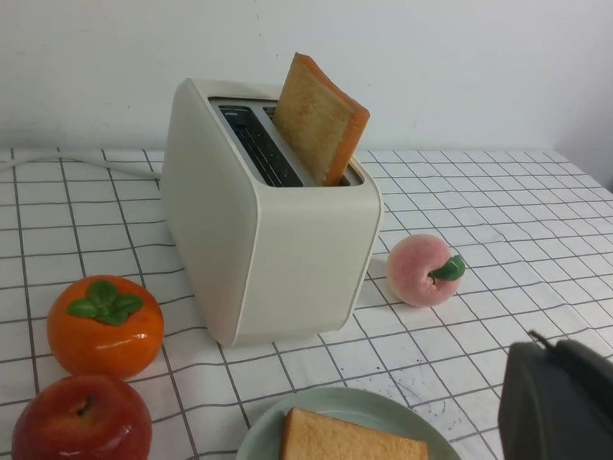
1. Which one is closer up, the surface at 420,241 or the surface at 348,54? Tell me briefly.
I'd say the surface at 420,241.
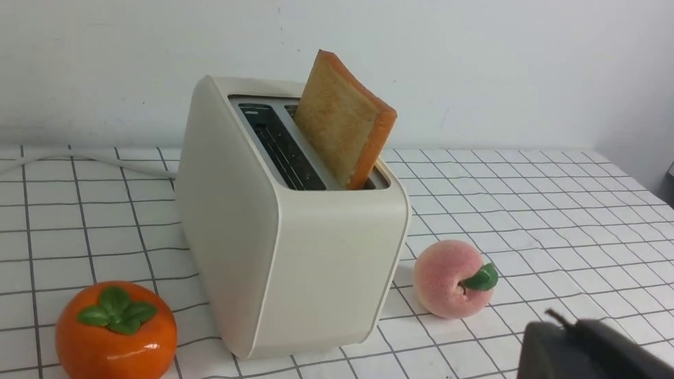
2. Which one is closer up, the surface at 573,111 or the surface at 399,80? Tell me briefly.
I'd say the surface at 399,80.
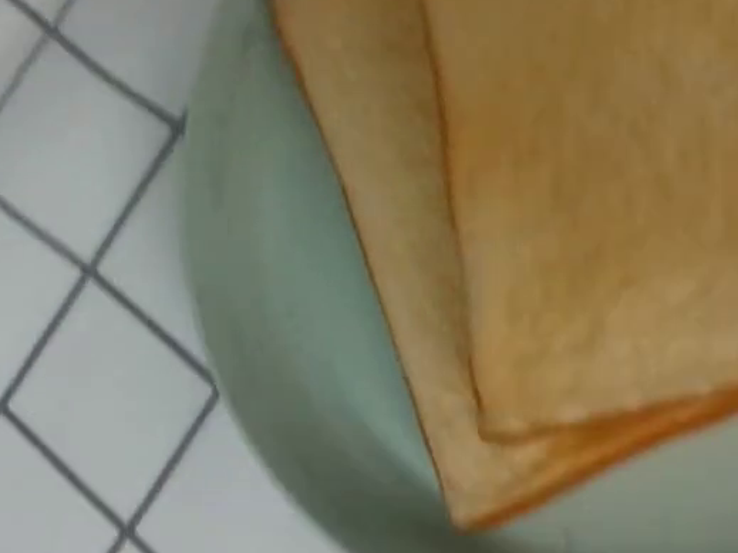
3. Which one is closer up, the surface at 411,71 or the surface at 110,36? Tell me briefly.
I'd say the surface at 411,71.
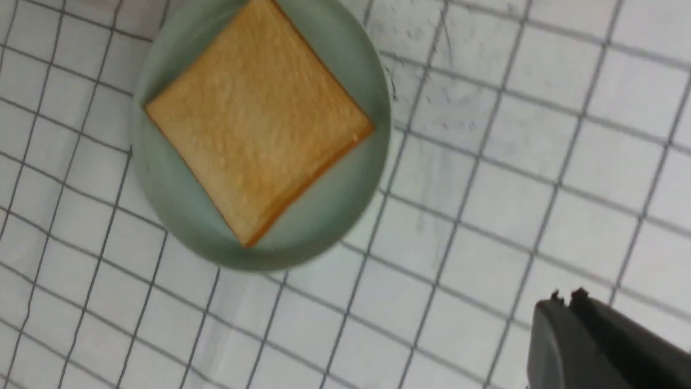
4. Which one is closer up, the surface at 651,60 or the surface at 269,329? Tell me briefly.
I'd say the surface at 651,60.
